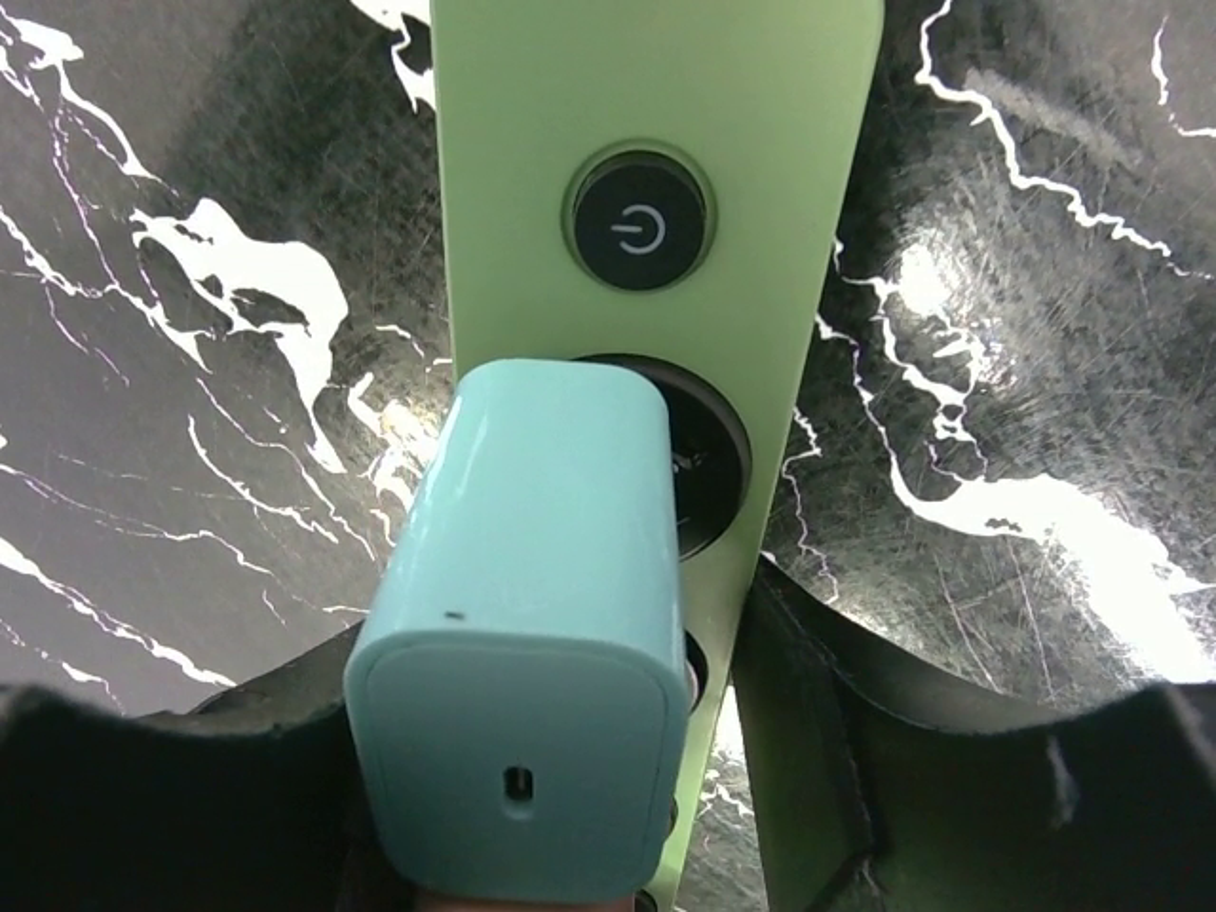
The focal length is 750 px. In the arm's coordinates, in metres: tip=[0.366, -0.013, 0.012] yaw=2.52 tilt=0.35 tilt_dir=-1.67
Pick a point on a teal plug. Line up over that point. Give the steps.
Teal plug: at (517, 684)
Where the gripper would land: (612, 540)
Offset right in the picture ~ 0.006 m, after correcting for the viewing angle (in raw pixels, the point is left of the landing spot)
Offset up in the picture ~ 0.045 m, after correcting for the viewing angle (in raw pixels, the point is below the landing spot)
Picture right, in the arm's axes = (cos(yaw), sin(yaw)) = (cos(2.52), sin(2.52)) = (-0.813, 0.582)
Picture up, in the arm's axes = (-sin(yaw), cos(yaw)) = (-0.582, -0.813)
Move = offset right * picture right + offset up * picture up = 0.006 * (-0.813, 0.582) + 0.045 * (-0.582, -0.813) = (-0.031, -0.033) m
New position = tip + move = (0.366, -0.013) + (-0.031, -0.033) = (0.335, -0.046) m
Length of the move = sqrt((-0.031)**2 + (-0.033)**2) = 0.045 m
Already lined up (within 0.02 m)? 0.045 >= 0.02, so no
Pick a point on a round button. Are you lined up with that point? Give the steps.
Round button: at (639, 208)
Where the gripper would land: (612, 540)
Offset right in the picture ~ 0.009 m
Offset up in the picture ~ 0.074 m
Picture right, in the arm's axes = (cos(yaw), sin(yaw)) = (cos(2.52), sin(2.52)) = (-0.813, 0.582)
Picture up, in the arm's axes = (-sin(yaw), cos(yaw)) = (-0.582, -0.813)
Move = offset right * picture right + offset up * picture up = 0.009 * (-0.813, 0.582) + 0.074 * (-0.582, -0.813) = (-0.050, -0.055) m
New position = tip + move = (0.366, -0.013) + (-0.050, -0.055) = (0.316, -0.068) m
Length of the move = sqrt((-0.050)**2 + (-0.055)**2) = 0.074 m
Lined up (within 0.02 m)? 0.074 >= 0.02, so no
